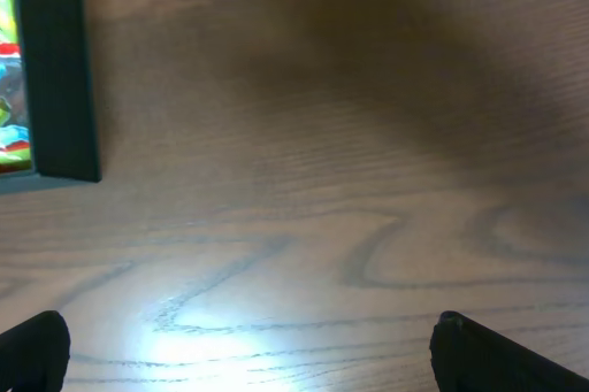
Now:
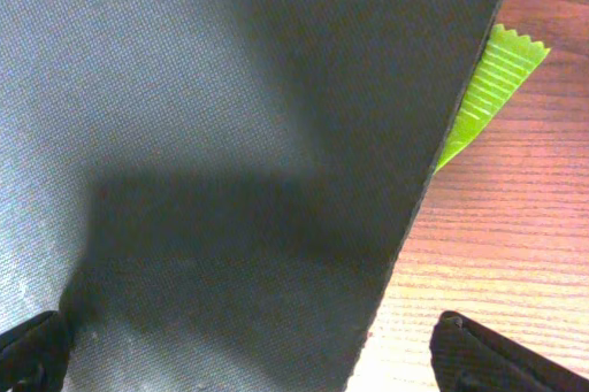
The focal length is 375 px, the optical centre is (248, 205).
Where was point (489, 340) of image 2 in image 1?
on the gripper
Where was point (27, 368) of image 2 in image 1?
on the gripper
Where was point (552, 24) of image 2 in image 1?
out of view
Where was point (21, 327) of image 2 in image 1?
on the gripper
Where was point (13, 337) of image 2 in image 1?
on the gripper
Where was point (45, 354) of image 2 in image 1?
on the gripper
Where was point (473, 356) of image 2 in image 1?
on the gripper
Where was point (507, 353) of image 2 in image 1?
on the gripper
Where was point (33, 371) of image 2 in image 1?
on the gripper
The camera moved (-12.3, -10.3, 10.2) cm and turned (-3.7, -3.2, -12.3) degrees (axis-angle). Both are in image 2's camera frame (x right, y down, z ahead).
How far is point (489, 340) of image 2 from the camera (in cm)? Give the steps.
Same point in image 1: it moves with the camera, so can't triangulate
Depth ≈ 7.7 cm
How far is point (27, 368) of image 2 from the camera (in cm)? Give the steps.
Same point in image 1: it moves with the camera, so can't triangulate
Depth ≈ 7.8 cm
